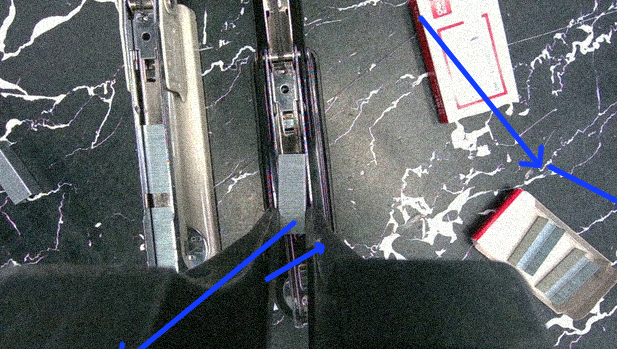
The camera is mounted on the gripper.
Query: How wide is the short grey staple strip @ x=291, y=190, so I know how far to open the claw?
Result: 13 mm
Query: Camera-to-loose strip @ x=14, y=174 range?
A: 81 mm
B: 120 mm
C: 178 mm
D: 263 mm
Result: C: 178 mm
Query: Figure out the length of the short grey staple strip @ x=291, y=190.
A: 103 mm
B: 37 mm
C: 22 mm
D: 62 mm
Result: B: 37 mm
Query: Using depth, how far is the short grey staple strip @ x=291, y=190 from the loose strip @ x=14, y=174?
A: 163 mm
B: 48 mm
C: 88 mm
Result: A: 163 mm
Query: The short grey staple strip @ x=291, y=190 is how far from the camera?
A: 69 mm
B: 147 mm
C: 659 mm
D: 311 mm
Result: B: 147 mm
